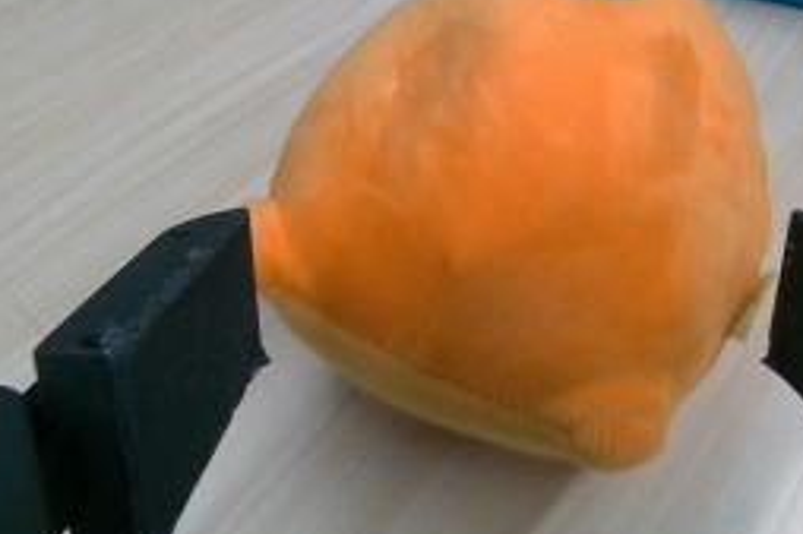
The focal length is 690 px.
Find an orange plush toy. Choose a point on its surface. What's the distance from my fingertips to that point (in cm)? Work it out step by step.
Where the fingertips would meet: at (513, 248), depth ≈ 11.4 cm
Orange plush toy: at (507, 225), depth ≈ 13.6 cm
Ahead = object depth - fingertip depth = 13.6 - 11.4 = 2.2 cm
Right of the fingertips ≈ 0.1 cm
Down from the fingertips ≈ -0.3 cm
Total distance = sqrt(ahead^2 + right^2 + down^2) = sqrt(2.2^2 + 0.1^2 + (-0.3)^2) = 2.2 cm
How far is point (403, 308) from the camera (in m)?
0.14
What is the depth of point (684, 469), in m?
0.19
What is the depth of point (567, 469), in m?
0.20
